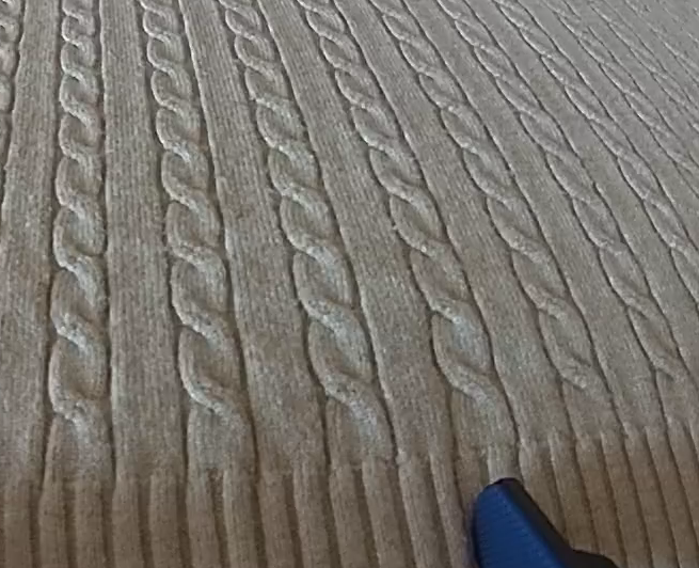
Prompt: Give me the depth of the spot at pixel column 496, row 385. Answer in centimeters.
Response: Somewhere near 13.4 centimeters.

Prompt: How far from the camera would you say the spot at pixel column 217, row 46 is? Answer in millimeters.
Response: About 192 millimeters.

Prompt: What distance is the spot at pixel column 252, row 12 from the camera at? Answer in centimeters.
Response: 20.8 centimeters, roughly.

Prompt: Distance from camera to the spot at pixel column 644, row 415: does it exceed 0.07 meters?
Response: yes

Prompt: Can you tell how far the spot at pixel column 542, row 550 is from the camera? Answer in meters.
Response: I'd estimate 0.091 meters.

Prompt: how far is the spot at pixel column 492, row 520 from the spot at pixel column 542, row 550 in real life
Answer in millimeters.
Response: It comes to 17 millimeters.

